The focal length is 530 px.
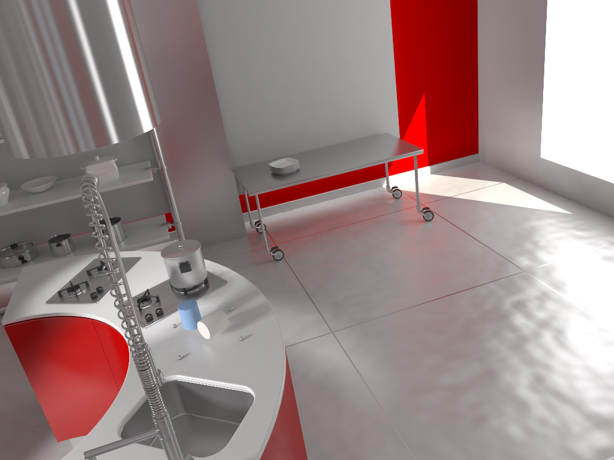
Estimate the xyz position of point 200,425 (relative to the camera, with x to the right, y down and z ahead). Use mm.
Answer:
(-394, 728, 1980)

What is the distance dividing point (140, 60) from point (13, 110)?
0.52m

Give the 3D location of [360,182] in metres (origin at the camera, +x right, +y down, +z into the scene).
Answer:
(0.57, -0.51, 5.69)

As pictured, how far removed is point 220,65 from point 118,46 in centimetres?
256

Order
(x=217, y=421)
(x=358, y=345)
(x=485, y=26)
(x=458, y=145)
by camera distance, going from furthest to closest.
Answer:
(x=458, y=145) > (x=485, y=26) > (x=358, y=345) > (x=217, y=421)

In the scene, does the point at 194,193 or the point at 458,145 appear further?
the point at 458,145

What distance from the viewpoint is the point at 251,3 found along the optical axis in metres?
4.42

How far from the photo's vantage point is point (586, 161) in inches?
188

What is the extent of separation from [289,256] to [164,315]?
90.7 inches

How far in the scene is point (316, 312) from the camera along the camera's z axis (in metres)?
3.78

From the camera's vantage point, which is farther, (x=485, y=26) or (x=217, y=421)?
(x=485, y=26)

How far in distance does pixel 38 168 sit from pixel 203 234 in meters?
1.48

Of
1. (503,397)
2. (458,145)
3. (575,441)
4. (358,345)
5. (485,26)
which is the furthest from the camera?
(458,145)

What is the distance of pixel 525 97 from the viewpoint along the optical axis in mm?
5037

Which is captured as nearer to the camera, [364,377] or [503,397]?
[503,397]

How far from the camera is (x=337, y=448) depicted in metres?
2.67

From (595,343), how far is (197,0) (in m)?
3.77

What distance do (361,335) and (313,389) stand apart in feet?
1.82

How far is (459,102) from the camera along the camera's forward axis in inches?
225

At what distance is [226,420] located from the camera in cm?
198

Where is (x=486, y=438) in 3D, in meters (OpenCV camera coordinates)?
(0.87, 1.02, 2.59)

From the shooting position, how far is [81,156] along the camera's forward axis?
4.46 m

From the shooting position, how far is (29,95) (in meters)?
1.96
